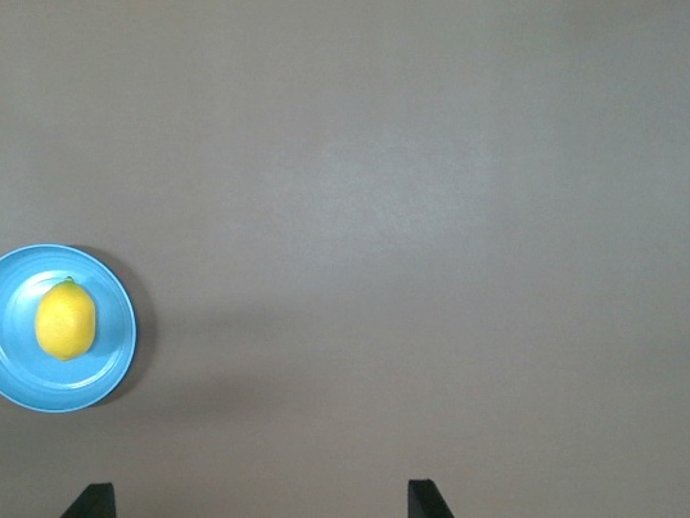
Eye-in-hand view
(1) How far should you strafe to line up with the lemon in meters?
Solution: left by 0.234 m
